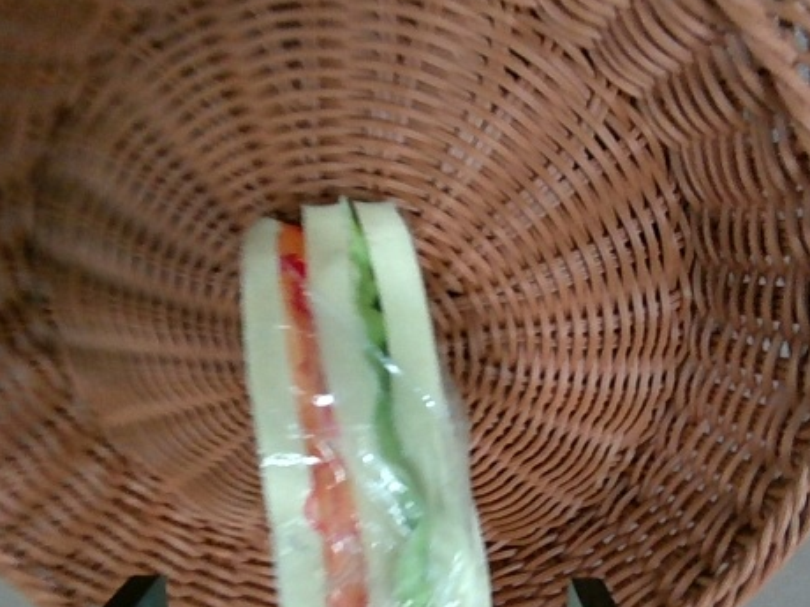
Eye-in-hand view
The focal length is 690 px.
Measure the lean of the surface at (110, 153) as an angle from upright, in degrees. 88
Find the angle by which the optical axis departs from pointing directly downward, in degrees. 25
